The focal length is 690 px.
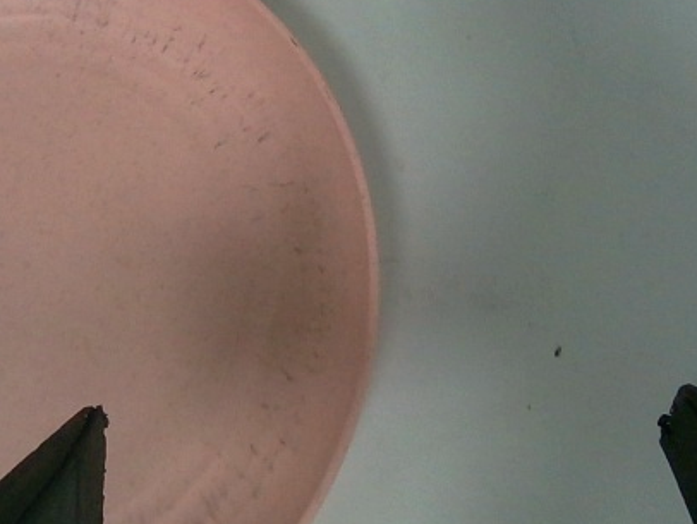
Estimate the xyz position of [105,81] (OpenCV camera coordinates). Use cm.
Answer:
(-7.9, -5.9, 21.6)

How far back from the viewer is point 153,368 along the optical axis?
0.656 ft

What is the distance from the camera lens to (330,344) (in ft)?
0.62

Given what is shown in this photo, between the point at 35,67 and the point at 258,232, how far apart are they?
0.312 feet

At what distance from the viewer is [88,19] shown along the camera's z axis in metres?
0.21

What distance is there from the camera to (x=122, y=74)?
21.6cm

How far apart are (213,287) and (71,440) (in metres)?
0.12

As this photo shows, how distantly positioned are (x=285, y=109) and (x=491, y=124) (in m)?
0.07

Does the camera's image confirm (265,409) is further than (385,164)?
No

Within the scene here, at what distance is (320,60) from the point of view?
0.741 ft

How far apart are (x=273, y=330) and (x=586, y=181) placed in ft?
0.35

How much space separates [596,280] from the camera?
21.2 centimetres

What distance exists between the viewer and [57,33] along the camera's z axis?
0.22 m

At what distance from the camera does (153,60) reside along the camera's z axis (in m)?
0.21

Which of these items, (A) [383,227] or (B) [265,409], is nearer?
(B) [265,409]

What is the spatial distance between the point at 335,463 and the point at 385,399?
0.131 ft

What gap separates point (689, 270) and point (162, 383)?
16.2 cm

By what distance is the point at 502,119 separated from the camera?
0.22 m

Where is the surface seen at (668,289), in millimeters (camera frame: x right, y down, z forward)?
(96, 8, 212)

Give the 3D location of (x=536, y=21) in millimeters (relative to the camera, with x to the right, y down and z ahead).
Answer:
(62, -79, 229)
